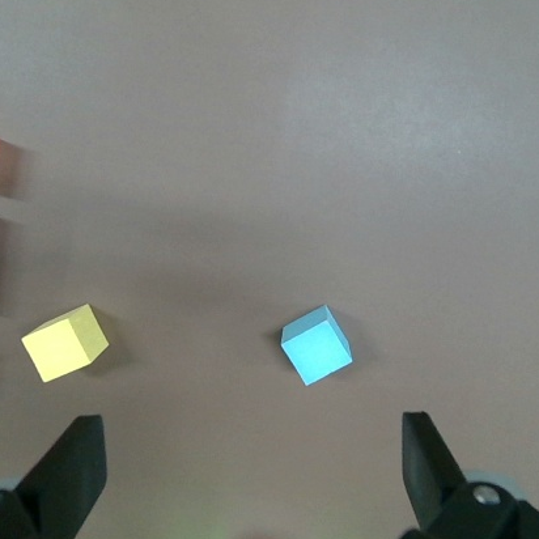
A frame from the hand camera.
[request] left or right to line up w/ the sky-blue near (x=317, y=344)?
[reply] Right, as far as I can tell.
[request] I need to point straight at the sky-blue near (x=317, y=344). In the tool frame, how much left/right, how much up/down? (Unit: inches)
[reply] You'd move 1.9 inches right and 4.5 inches down.
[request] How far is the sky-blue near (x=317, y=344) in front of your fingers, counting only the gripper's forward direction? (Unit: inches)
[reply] I'd say 15.8 inches.
